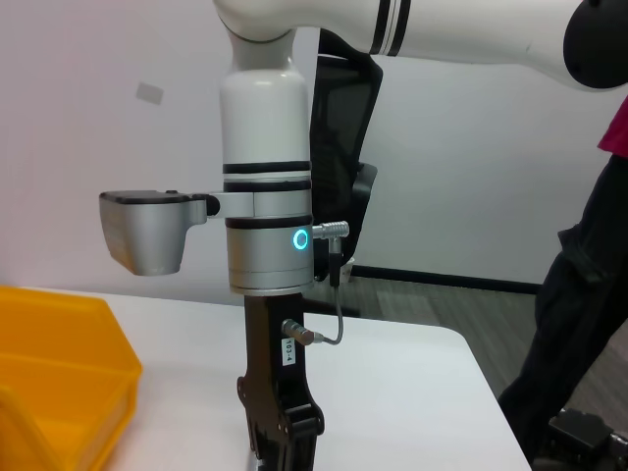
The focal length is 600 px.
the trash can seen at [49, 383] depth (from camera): 51.1 cm.
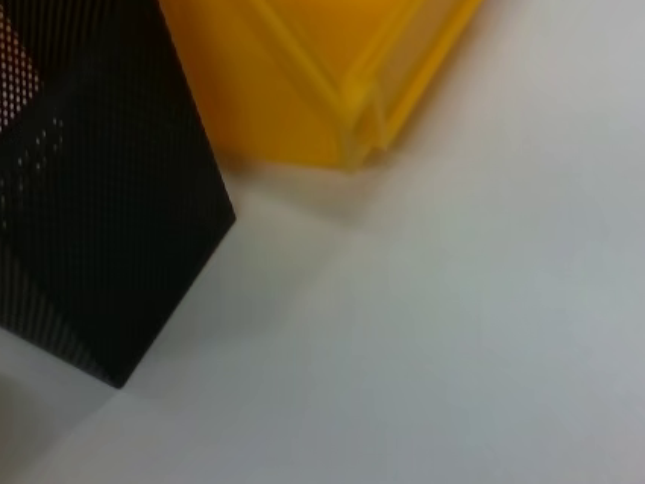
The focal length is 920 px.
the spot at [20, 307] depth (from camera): 25.7 cm.
